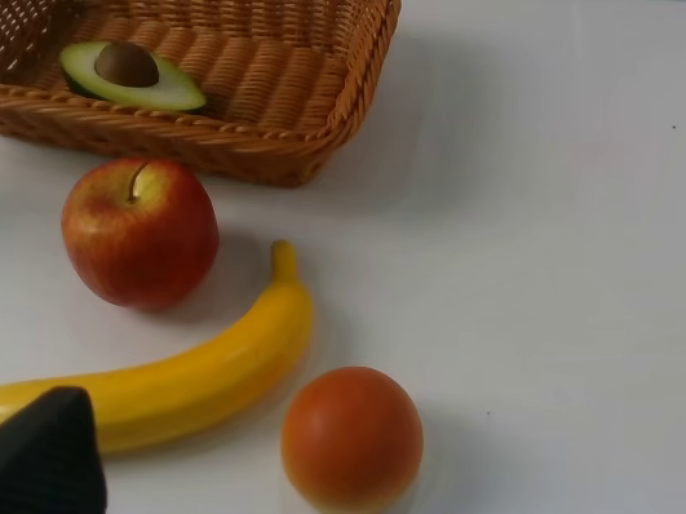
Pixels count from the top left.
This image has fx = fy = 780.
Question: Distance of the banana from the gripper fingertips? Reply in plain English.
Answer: Roughly 271 mm.

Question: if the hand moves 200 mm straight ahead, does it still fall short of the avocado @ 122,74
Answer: Yes.

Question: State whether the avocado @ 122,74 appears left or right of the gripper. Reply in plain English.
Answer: Looks like left.

